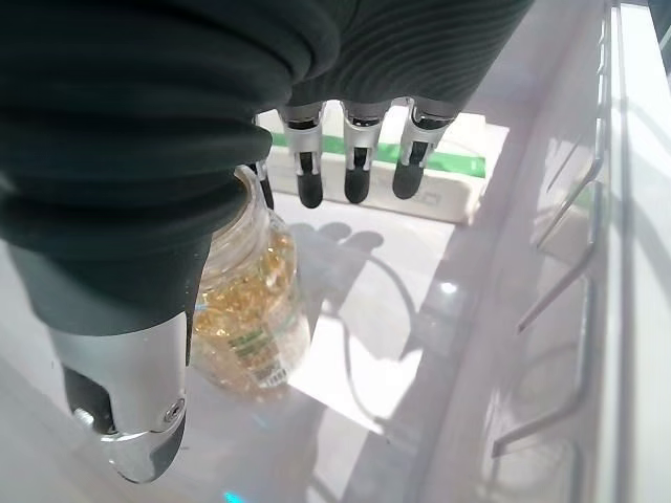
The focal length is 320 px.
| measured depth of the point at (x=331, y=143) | 0.266m |
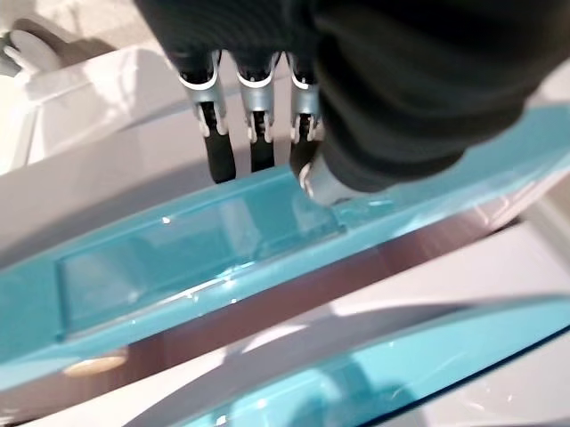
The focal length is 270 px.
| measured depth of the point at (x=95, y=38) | 0.554m |
